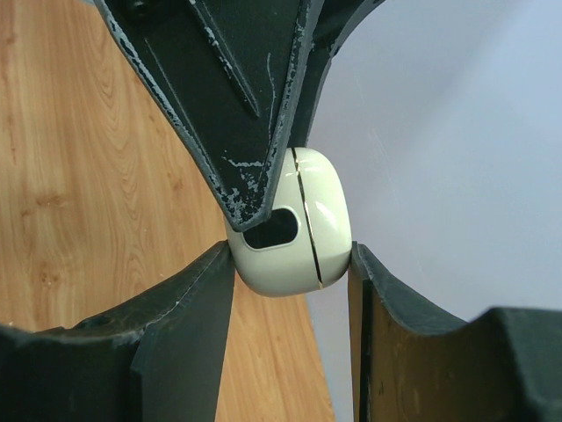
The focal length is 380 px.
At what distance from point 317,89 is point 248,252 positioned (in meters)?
0.076

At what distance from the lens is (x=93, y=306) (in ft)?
1.455

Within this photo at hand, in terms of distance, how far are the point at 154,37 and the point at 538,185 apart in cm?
54.5

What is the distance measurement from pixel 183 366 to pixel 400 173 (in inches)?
22.81

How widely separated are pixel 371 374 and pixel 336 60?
706 millimetres

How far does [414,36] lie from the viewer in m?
0.606

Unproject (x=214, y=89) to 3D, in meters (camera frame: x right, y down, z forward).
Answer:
(-0.020, -0.038, 0.117)

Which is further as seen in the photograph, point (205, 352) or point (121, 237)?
point (121, 237)

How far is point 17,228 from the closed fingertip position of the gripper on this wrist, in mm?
388

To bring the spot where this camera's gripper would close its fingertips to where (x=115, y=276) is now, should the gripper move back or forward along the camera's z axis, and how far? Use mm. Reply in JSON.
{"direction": "forward", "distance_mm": 325}

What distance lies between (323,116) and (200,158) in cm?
62.7

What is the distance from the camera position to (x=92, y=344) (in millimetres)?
54

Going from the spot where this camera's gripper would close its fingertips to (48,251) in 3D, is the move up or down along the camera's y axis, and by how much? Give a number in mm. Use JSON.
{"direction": "down", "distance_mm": 28}

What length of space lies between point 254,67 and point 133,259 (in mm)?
437

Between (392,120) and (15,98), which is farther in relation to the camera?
(392,120)

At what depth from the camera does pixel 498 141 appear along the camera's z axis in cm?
52.5

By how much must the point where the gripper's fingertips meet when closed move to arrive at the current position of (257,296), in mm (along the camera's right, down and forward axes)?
(-40, 126, 487)

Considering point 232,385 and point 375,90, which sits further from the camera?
point 375,90

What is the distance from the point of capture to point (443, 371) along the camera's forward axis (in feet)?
0.149

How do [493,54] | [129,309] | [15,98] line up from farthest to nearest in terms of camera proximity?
[493,54] > [15,98] > [129,309]

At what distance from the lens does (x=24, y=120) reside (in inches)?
17.99

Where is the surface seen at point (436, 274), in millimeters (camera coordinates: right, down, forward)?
(243, 99, 574)

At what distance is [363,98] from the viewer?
0.662 meters

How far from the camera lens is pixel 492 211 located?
0.528 meters

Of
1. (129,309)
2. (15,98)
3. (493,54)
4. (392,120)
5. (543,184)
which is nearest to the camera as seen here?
(129,309)

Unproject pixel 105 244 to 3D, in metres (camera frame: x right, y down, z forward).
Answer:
(-0.217, 0.042, 0.478)

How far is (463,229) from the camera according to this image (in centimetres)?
55.2
